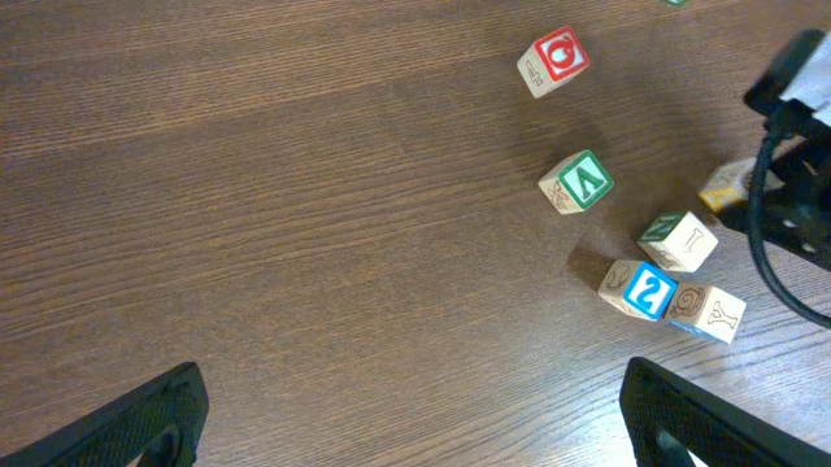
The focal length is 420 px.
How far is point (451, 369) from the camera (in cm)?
28.7
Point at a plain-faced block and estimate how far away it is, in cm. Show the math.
Location: (705, 311)
Endpoints: (697, 333), (715, 287)
Span in the image = √((715 - 697)² + (333 - 287)²) = 49 px
Real span ≈ 3.3 cm
Distance from the camera = focal length × real span / span in the image = 420 × 3.3 / 49 = 28.3 cm
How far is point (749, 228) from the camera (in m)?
0.248
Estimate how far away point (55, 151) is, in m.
0.262
